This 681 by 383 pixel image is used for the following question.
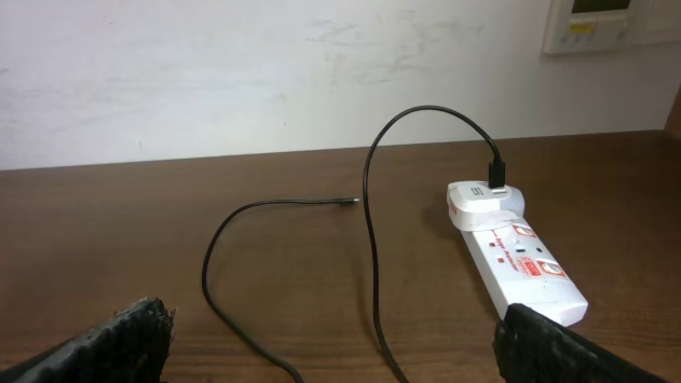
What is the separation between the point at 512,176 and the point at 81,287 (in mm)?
545

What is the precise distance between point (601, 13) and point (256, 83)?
52.5 centimetres

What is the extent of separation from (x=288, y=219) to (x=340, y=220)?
0.216 feet

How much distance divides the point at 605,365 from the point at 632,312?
0.309 m

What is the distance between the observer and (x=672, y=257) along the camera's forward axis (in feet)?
1.123

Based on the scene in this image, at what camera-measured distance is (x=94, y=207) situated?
0.497 m

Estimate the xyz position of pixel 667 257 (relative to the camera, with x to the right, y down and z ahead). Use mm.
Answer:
(320, 64, 343)

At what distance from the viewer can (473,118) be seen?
59.7 centimetres

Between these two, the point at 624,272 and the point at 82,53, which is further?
the point at 82,53

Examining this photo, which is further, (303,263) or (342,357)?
(303,263)

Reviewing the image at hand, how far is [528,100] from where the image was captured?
1.909 feet

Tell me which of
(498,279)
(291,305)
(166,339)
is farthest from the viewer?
(291,305)

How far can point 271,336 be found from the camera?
0.292 meters

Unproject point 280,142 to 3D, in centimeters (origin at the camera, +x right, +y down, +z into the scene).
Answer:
(-10.6, -8.6, 61.7)

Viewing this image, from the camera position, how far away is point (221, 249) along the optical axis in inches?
15.62

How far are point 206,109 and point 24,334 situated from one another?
1.276 ft

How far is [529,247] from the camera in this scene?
32.7cm

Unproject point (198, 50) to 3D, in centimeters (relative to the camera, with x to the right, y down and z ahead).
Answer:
(-22.2, -22.0, 54.0)

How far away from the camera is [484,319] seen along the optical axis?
0.293m

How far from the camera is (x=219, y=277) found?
14.02 inches

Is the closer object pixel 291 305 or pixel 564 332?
pixel 564 332

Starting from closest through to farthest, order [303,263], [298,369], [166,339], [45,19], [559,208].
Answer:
1. [166,339]
2. [298,369]
3. [303,263]
4. [559,208]
5. [45,19]

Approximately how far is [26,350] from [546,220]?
528mm
